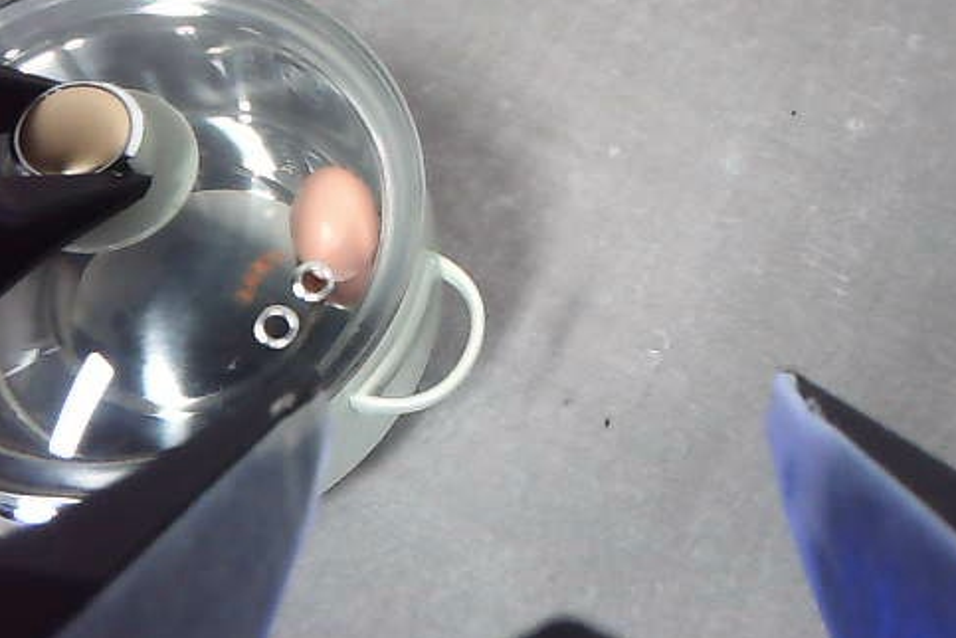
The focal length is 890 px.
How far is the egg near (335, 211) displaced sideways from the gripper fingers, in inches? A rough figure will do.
Approximately 4in left.

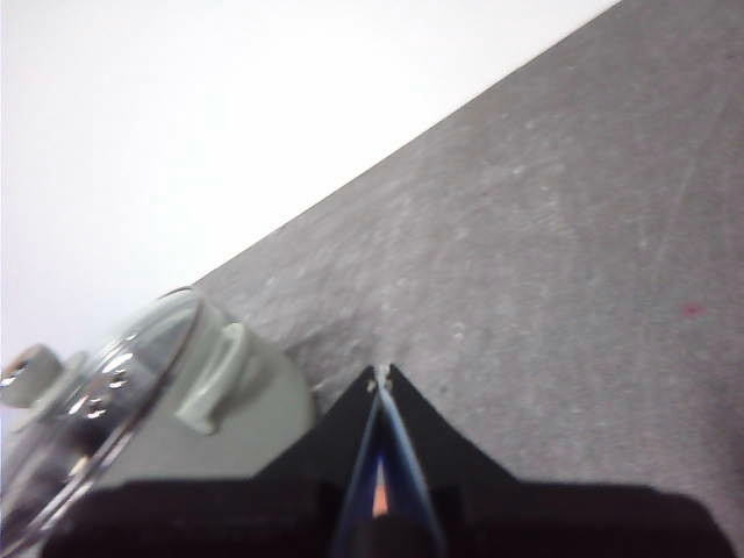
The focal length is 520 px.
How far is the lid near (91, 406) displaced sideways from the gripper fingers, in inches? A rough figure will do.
Approximately 9in left.

